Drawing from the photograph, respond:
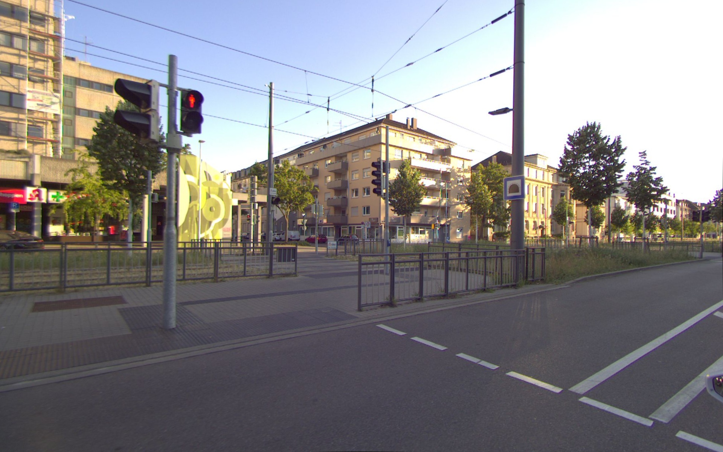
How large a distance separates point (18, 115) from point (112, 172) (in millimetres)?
32749

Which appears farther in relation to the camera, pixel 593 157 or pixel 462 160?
pixel 462 160

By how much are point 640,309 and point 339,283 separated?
626 centimetres

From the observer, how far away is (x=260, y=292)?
7.61m

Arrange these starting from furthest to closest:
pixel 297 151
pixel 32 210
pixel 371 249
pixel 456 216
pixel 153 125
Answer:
pixel 297 151
pixel 456 216
pixel 32 210
pixel 371 249
pixel 153 125

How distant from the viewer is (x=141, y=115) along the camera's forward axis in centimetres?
491

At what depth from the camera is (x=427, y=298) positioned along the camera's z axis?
7.58m

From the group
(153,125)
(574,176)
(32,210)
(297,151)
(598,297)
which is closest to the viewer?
(153,125)

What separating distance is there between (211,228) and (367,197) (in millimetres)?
25367

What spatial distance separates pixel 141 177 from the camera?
15924mm

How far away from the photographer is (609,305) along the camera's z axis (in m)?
7.56

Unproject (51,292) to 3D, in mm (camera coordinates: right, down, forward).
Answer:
(-5948, 1175, 7057)

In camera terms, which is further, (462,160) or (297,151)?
(297,151)

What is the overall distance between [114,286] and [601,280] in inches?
502

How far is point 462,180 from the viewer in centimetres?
6364

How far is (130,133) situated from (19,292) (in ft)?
16.2

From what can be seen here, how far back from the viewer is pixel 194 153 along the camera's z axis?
34694 mm

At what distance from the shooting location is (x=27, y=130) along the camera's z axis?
36.7 m

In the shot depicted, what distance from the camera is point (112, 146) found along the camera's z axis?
48.1 feet

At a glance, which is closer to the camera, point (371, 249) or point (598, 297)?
point (598, 297)

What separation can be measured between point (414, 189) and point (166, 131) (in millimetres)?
21956

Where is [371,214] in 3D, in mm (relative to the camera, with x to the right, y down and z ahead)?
(1080, -1981, 54677)

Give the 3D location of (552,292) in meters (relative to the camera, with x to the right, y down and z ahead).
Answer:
(4.56, 1.48, 9.01)
